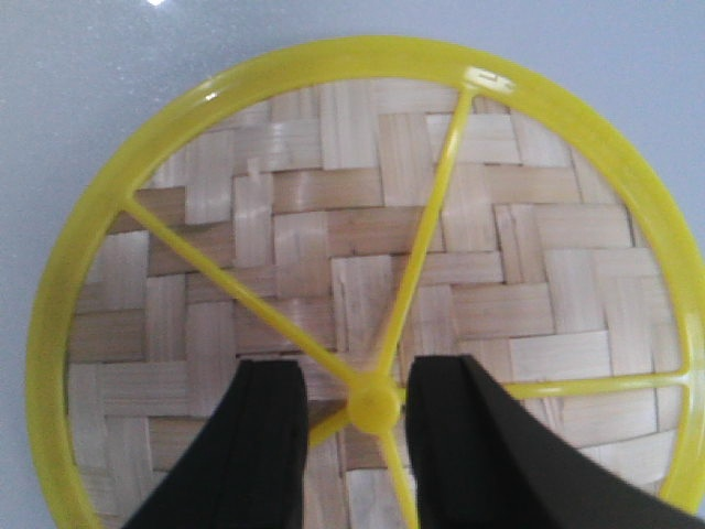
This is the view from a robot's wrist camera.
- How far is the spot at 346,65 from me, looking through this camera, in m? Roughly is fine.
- Approximately 0.17 m.
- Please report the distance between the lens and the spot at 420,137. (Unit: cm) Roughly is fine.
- Approximately 17 cm.
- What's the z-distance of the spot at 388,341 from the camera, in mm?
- Approximately 154 mm.
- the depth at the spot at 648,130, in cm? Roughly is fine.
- Approximately 20 cm.
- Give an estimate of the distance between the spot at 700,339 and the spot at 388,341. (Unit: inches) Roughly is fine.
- Approximately 4 in.
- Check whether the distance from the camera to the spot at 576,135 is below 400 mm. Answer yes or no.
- Yes.
